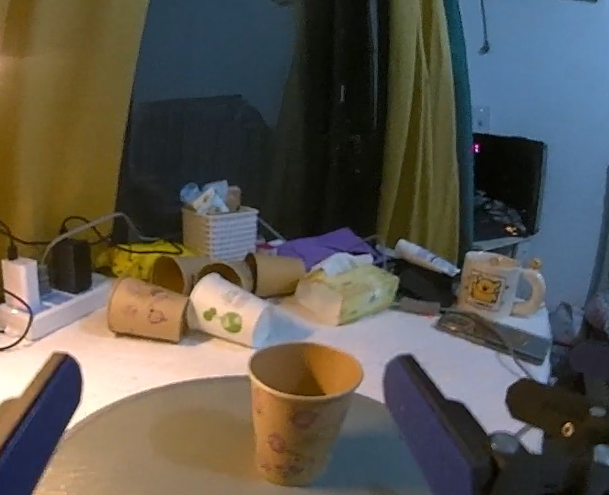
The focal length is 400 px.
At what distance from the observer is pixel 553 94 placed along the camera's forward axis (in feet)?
5.88

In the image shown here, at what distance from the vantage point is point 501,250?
4.985 feet

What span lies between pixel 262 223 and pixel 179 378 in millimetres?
415

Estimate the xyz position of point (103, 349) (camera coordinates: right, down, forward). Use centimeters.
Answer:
(-21.3, 11.1, 38.0)

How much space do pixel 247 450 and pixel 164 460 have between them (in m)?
0.06

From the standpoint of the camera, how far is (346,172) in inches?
49.03

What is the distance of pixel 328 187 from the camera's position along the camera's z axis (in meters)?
1.26

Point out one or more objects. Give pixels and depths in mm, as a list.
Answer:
- cup (304, 411): 210 mm

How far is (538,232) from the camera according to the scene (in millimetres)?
1918

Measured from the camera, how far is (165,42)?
0.71m

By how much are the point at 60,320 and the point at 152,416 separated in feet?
0.70

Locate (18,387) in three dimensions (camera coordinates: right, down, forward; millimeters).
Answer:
(-252, 129, 276)

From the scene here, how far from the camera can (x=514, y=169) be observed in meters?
1.74

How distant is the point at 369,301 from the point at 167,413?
31.8cm

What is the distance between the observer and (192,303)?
42.7cm

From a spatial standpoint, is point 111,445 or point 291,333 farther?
point 291,333

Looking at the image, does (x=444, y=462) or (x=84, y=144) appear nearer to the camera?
(x=444, y=462)

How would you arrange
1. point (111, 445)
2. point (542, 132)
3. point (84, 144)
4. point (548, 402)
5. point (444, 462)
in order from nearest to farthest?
point (444, 462), point (548, 402), point (111, 445), point (84, 144), point (542, 132)
